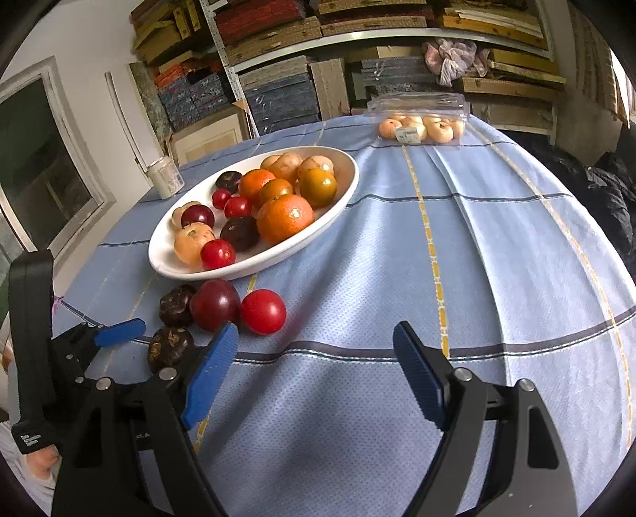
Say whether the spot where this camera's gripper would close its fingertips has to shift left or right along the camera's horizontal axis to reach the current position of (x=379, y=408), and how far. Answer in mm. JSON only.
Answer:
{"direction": "right", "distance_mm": 35}

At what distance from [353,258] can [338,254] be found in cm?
1.8

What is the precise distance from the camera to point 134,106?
103.1 cm

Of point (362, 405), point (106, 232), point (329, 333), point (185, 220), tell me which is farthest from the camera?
point (106, 232)

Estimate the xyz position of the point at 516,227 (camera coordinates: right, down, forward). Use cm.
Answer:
(19.2, -3.3, 17.1)

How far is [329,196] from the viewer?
0.235 meters

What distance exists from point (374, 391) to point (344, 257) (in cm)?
10.8

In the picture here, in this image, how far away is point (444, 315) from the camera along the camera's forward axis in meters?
0.143

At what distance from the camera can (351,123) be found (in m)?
0.485

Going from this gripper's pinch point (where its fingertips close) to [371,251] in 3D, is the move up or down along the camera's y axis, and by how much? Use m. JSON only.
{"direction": "up", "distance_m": 0.045}

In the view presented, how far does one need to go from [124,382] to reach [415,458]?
9.73 inches

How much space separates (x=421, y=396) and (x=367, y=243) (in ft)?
0.472

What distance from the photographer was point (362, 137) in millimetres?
410

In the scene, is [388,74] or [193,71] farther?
[193,71]

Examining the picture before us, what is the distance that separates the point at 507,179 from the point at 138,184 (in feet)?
5.762

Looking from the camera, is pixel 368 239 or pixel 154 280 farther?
pixel 154 280

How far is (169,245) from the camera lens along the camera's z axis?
0.264 meters

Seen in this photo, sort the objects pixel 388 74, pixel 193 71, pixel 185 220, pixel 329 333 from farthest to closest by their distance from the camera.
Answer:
pixel 193 71 → pixel 388 74 → pixel 185 220 → pixel 329 333

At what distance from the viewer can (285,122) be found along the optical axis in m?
1.259

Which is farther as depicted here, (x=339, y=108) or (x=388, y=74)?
(x=339, y=108)

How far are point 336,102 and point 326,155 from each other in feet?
3.704

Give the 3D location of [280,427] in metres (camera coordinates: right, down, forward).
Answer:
(-0.019, 0.093, 0.114)

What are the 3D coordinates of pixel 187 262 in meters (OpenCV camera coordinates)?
(-0.126, 0.000, 0.221)

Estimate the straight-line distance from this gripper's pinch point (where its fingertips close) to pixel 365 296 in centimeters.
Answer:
5.5

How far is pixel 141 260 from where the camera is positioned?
30.8 cm

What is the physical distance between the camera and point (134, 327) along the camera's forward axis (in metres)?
0.186

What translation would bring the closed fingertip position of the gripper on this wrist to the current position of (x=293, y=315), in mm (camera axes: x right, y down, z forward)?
(-16, 3, 47)
